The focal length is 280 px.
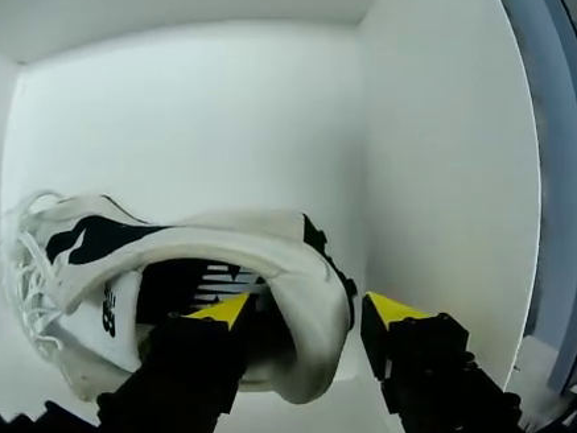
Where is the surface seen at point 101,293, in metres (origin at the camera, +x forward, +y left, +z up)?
(0.102, 0.085, -0.037)

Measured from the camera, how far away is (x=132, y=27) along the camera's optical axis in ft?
0.557

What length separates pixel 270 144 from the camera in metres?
0.189

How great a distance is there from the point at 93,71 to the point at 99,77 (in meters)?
0.012

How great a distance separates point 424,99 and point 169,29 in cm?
20.5

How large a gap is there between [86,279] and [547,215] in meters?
0.405

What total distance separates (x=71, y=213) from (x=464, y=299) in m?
0.263

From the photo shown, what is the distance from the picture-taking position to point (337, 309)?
0.098 meters

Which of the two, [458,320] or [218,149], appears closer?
[458,320]

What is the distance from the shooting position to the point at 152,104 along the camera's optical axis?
0.601ft

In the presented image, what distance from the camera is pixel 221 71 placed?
18.4cm

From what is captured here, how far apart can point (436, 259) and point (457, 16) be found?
0.355 feet

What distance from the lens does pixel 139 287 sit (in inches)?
4.12

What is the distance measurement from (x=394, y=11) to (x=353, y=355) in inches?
9.80

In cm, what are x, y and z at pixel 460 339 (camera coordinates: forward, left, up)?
(7.1, -5.3, -4.1)

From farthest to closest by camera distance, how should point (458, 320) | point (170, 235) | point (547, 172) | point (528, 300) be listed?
point (547, 172) > point (170, 235) > point (458, 320) > point (528, 300)

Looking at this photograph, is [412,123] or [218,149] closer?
[412,123]

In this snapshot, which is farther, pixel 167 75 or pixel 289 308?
pixel 167 75

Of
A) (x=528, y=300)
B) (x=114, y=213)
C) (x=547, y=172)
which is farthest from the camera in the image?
(x=547, y=172)

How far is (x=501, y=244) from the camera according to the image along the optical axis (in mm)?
73

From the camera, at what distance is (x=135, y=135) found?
184 millimetres

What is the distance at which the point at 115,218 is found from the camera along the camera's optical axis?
0.578 ft

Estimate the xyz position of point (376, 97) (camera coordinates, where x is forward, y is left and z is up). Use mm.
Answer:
(169, -59, 80)
